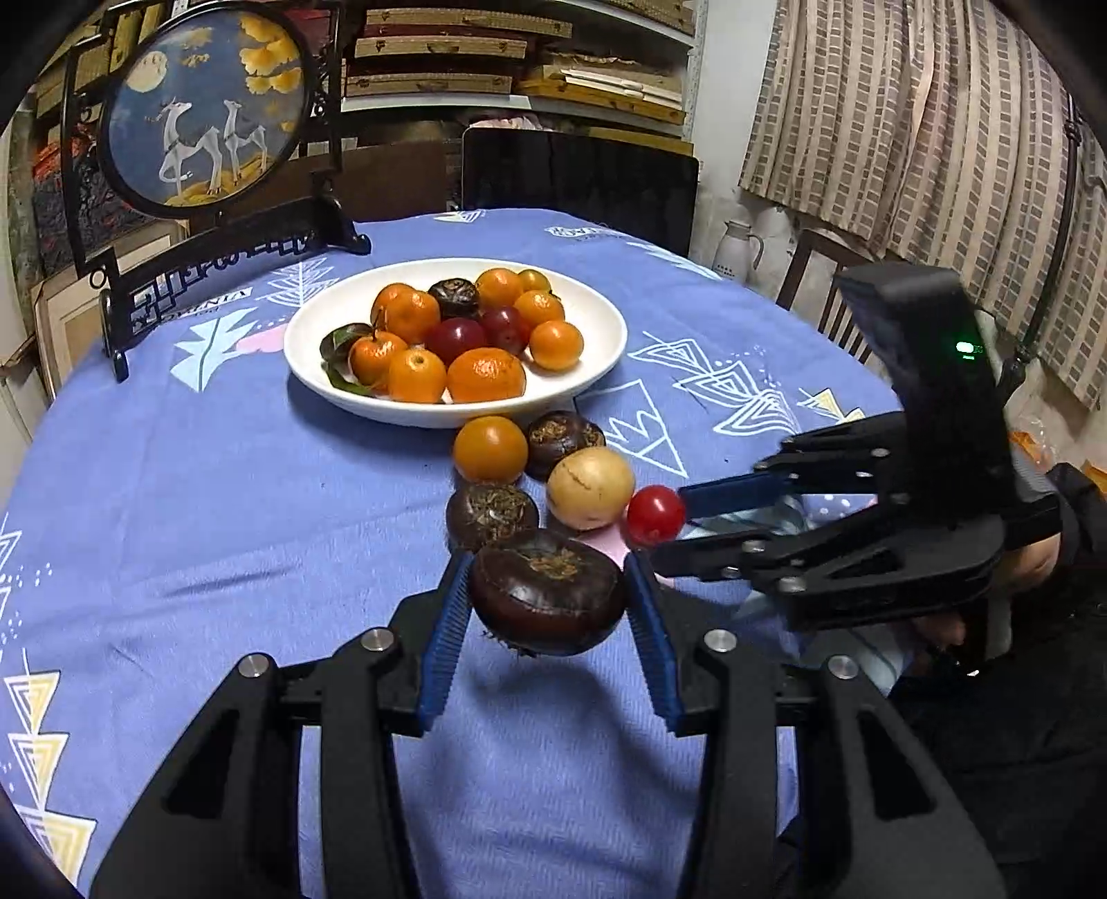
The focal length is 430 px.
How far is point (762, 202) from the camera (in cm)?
129.1
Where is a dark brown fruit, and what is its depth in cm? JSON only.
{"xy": [547, 601], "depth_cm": 9.5}
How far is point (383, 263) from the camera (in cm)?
49.2
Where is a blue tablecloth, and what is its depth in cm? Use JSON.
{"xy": [208, 483], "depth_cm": 19.3}
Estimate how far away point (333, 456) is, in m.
0.222
